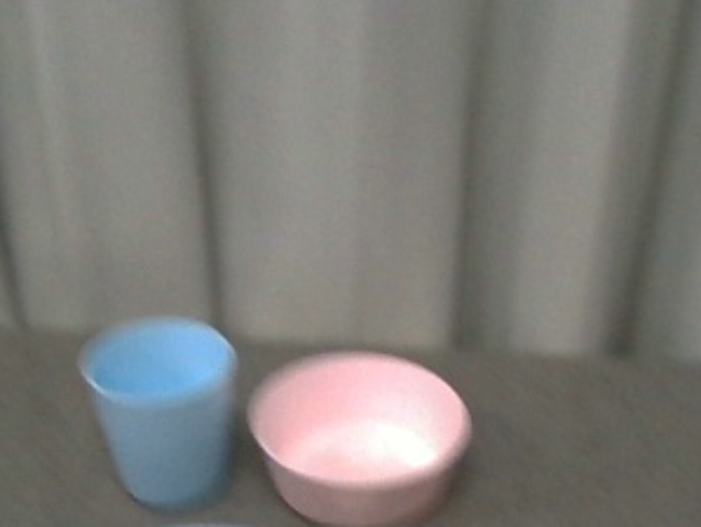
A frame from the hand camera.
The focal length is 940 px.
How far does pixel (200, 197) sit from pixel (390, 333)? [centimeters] Somewhere around 16.3 centimeters.
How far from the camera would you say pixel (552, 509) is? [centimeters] Roughly 51.5 centimeters.
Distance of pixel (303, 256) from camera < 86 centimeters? Yes
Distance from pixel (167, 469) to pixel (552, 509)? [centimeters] Best guess: 21.6 centimeters.
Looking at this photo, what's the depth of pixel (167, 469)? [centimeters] 49.9 centimeters from the camera.
